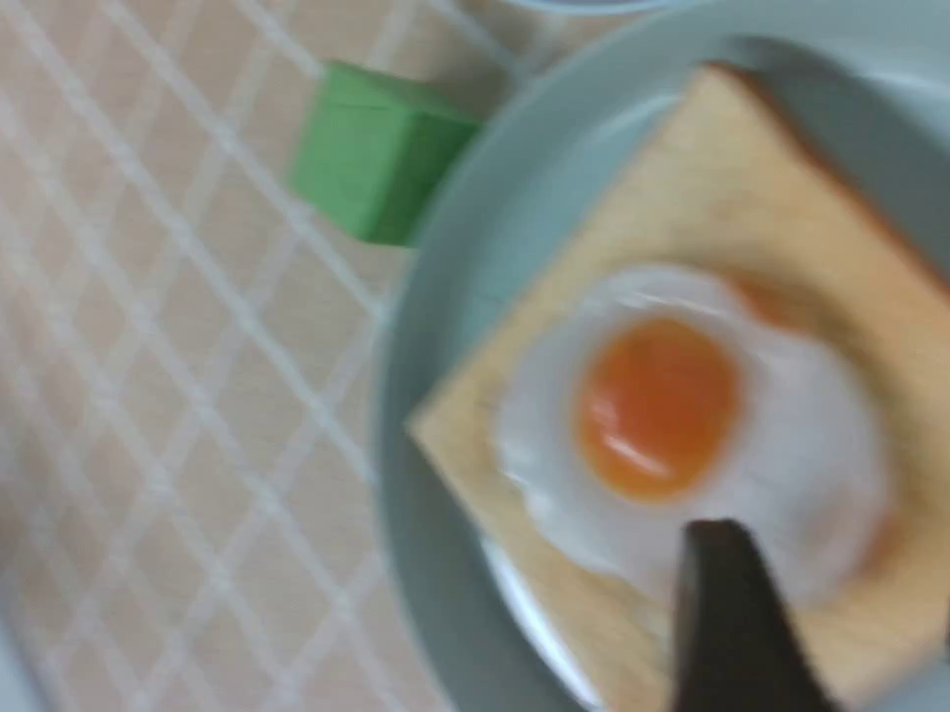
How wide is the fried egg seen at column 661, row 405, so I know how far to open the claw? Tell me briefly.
Close to 80 mm.
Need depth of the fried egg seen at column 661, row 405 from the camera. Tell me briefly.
181 mm from the camera.
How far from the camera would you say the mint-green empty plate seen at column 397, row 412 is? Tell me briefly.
240 mm.
